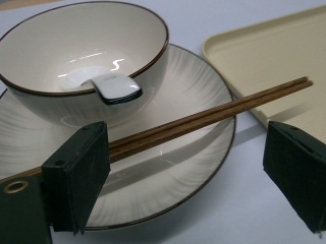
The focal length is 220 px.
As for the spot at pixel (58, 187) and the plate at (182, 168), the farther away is the plate at (182, 168).
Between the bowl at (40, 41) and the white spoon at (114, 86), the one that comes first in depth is the white spoon.
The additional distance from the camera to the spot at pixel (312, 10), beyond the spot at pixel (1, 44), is 15.1 cm.
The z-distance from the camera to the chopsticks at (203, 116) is 14.7 cm.
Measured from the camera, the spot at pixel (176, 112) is 19.3 cm away.
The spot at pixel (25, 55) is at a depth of 16.1 cm.
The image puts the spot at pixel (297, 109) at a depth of 19.9 cm.
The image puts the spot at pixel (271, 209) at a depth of 14.7 cm.
